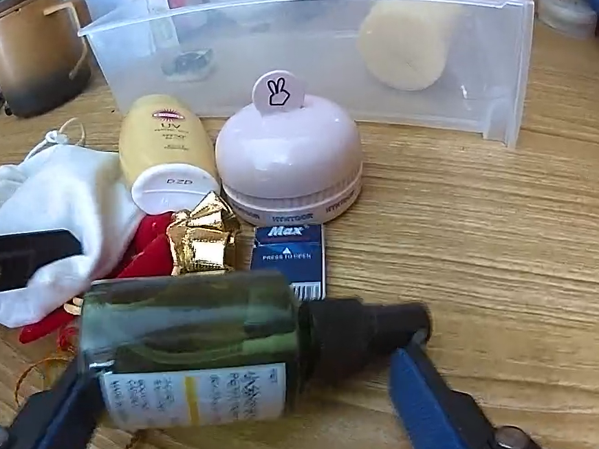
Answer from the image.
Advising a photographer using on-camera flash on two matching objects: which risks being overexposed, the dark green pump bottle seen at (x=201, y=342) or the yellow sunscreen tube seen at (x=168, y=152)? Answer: The dark green pump bottle
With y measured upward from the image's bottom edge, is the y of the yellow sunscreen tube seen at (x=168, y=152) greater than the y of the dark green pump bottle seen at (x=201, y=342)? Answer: Yes
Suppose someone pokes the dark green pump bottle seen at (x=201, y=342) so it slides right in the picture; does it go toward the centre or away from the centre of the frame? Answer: Toward the centre
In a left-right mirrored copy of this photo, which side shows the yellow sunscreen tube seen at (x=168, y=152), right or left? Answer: Right
